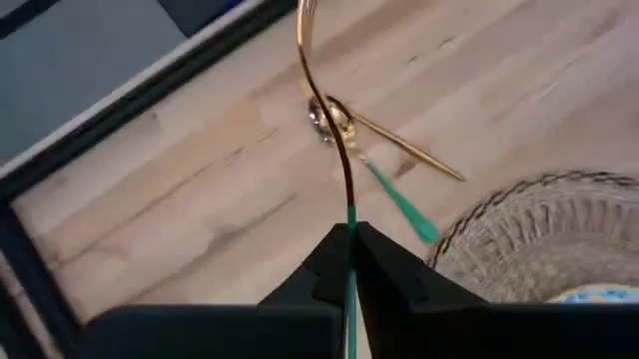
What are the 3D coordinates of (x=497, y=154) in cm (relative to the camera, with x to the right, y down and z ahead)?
(19.9, -3.3, 36.4)

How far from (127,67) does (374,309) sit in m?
1.353

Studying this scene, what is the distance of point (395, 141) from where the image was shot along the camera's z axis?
36.7 centimetres

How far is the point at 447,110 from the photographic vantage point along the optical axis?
1.210 feet

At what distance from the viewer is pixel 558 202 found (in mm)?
356

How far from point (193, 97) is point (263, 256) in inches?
8.04

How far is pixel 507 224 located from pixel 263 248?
0.275 m

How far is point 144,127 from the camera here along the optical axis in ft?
1.249

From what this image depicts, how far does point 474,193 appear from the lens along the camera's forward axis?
1.191 feet

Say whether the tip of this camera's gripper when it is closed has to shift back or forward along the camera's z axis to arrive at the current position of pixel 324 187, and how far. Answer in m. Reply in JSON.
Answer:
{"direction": "forward", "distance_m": 0.260}

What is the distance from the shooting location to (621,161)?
0.358 metres

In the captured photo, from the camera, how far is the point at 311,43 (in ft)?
1.238

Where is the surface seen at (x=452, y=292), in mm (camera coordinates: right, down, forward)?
(25, 21, 61)

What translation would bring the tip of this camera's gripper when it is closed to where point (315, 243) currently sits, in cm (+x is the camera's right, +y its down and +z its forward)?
(-1.8, 5.0, 25.7)

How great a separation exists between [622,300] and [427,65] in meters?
0.322

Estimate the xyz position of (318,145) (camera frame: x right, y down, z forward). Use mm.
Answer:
(-5, -44, 372)

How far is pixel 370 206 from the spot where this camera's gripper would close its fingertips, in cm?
26.1

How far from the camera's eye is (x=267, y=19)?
372 millimetres

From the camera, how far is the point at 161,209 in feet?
1.229

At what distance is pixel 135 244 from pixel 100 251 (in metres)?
0.043

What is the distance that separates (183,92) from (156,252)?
19.1 cm

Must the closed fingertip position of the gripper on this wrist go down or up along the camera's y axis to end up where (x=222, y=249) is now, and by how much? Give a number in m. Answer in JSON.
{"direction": "down", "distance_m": 0.057}
